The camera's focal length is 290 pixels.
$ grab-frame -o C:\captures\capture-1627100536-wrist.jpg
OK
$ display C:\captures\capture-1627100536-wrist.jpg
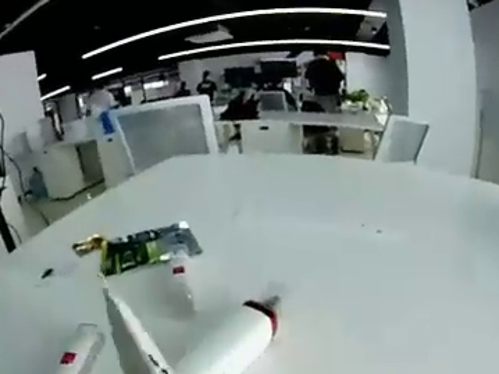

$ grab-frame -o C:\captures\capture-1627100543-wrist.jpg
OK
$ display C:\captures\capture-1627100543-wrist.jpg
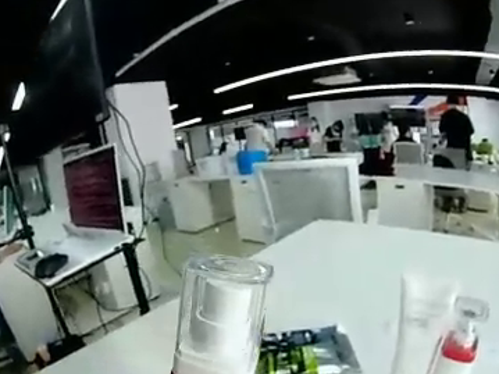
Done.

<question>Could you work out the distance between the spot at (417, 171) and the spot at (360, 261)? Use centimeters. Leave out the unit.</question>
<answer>226.5</answer>
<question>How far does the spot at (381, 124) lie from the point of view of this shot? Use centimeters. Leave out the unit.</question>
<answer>515.4</answer>
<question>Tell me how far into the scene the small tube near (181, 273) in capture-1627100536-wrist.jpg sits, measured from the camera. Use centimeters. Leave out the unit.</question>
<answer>32.8</answer>
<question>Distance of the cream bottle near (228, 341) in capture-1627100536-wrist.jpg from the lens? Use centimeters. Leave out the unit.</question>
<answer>21.5</answer>
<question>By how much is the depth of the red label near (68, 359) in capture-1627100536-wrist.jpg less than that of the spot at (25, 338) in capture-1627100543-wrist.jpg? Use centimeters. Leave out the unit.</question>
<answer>103.7</answer>
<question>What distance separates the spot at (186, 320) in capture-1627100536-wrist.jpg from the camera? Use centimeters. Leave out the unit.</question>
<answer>28.7</answer>
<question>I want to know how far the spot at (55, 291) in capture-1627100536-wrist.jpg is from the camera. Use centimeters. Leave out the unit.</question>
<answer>33.7</answer>
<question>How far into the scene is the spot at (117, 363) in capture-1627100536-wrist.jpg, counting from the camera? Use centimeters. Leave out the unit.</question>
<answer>22.3</answer>
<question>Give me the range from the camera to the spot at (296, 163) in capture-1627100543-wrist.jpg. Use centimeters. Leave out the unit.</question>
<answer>115.2</answer>
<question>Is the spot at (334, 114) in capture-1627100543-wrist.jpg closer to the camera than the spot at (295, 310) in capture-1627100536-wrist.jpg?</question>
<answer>nope</answer>
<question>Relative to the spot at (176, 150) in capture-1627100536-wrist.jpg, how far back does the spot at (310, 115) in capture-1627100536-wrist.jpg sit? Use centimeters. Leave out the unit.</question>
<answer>169.9</answer>
